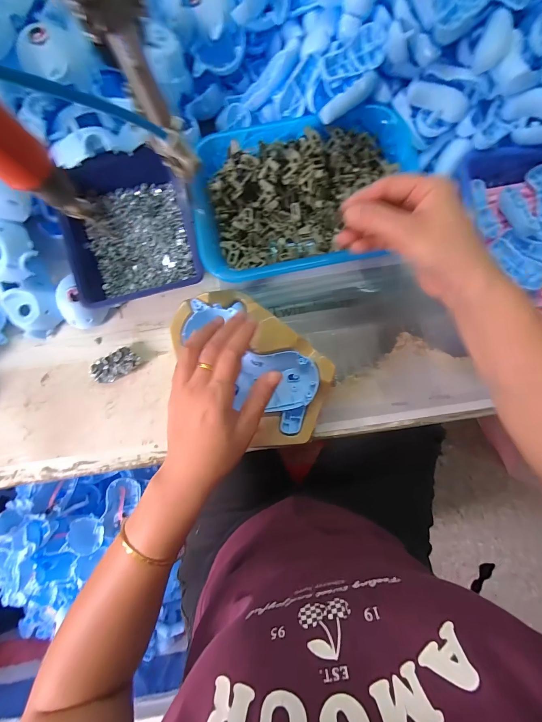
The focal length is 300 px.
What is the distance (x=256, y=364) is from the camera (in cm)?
33.9

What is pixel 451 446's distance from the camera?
40.78 inches

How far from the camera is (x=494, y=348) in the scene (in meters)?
0.246

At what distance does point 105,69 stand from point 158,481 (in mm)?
439

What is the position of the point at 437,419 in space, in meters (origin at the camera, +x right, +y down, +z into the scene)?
(0.194, 0.068, 0.349)

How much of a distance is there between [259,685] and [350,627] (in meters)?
0.062

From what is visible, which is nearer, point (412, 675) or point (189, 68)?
point (412, 675)

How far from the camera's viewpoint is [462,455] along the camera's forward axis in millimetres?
1014

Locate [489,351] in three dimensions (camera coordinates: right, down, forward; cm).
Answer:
(18.2, -0.8, 25.0)

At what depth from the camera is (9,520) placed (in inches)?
22.36

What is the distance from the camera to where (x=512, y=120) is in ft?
1.085

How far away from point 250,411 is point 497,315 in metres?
0.210

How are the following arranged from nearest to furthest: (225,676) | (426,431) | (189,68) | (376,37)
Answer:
(225,676), (376,37), (189,68), (426,431)

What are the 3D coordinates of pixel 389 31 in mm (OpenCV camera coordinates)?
(120, -335, 305)

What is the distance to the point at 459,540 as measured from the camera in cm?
96.0

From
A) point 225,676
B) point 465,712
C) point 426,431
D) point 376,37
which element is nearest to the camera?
point 465,712

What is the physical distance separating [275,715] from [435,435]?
444 millimetres

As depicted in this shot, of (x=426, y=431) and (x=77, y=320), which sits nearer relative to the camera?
(x=77, y=320)

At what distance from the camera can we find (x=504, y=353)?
0.793 ft

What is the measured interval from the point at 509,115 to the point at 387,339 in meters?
0.275

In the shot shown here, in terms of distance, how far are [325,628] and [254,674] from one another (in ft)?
0.161

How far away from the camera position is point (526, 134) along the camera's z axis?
0.328m
